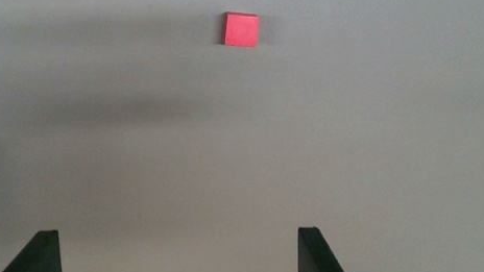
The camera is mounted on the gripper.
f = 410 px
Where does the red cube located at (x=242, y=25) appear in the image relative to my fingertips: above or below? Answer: above
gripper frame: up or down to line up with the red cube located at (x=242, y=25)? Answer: up
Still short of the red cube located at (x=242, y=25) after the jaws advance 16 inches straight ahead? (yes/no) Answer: no
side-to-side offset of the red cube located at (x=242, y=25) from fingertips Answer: right 2.1 inches
